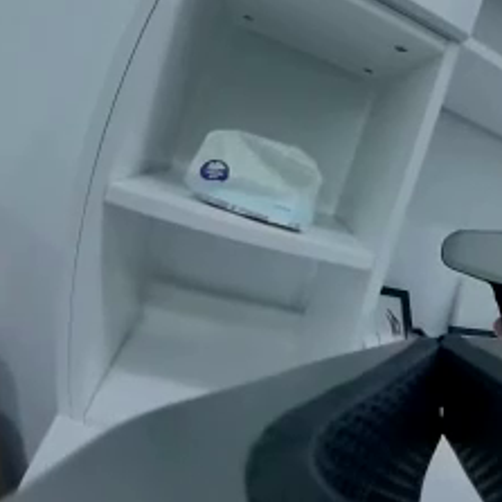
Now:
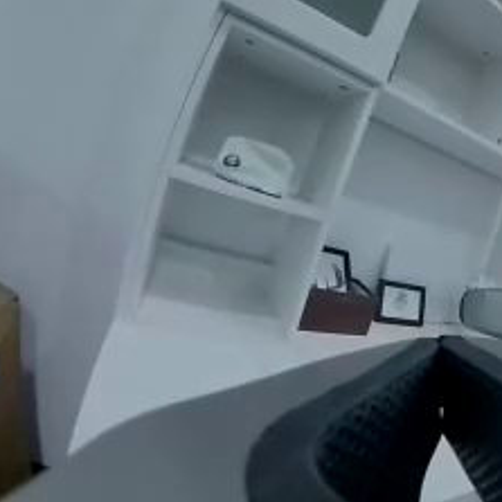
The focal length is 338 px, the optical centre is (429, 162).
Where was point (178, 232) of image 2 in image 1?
[171, 271]
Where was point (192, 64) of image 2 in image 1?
[143, 5]
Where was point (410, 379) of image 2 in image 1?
on the gripper
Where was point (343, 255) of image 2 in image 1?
[401, 297]
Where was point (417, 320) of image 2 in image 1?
hidden
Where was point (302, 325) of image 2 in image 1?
hidden
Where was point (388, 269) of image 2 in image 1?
[458, 312]
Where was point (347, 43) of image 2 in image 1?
out of view
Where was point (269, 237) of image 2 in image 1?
[297, 276]
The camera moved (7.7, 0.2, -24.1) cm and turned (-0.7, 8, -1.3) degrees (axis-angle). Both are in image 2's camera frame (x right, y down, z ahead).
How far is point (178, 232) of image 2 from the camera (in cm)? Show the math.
Match in image 1: (171, 271)
Lens distortion: too large to triangulate
Estimated depth ≈ 61.5 cm
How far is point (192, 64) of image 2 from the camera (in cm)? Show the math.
Match in image 1: (143, 5)
Lens distortion: too large to triangulate
Estimated depth ≈ 42.5 cm
